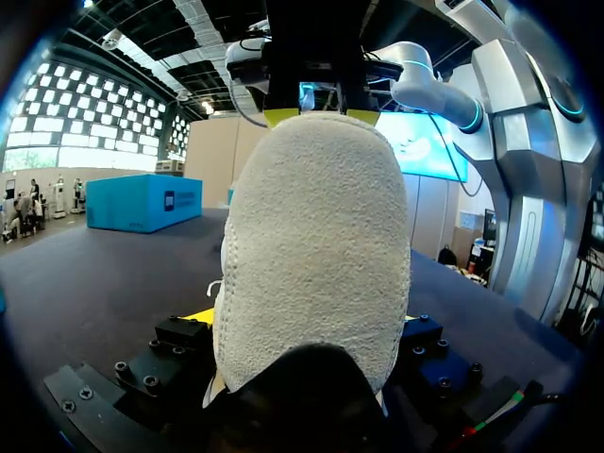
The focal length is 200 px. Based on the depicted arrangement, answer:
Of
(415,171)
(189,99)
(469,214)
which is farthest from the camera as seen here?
(189,99)

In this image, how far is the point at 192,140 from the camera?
2.29m

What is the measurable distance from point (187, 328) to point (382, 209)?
0.08 metres

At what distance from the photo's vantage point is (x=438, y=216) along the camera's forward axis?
2215mm

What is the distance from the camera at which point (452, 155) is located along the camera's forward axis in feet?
4.26

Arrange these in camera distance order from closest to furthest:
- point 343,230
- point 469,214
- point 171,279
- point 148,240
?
point 343,230, point 171,279, point 148,240, point 469,214

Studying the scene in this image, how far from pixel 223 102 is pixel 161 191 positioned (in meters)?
6.48

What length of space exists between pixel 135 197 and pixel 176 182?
160 millimetres

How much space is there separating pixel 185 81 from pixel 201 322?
6.47 meters

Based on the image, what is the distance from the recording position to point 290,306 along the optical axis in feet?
0.16

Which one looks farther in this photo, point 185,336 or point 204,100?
point 204,100

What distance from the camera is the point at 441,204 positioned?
217.9 centimetres

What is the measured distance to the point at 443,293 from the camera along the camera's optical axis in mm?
208

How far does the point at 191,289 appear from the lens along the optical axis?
0.615 ft

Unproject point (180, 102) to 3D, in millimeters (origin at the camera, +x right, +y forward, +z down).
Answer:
(-3957, 4683, -4244)

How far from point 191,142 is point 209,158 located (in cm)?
42.8

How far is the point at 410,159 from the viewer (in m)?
1.60

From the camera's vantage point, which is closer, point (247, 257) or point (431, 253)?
point (247, 257)

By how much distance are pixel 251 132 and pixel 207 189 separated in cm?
93.9

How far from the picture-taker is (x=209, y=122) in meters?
2.23

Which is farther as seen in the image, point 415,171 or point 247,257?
point 415,171

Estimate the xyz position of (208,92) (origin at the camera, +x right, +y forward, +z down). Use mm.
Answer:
(-2859, 4591, -4265)

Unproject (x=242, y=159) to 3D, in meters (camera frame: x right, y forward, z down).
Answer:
(-0.729, 2.303, -0.884)
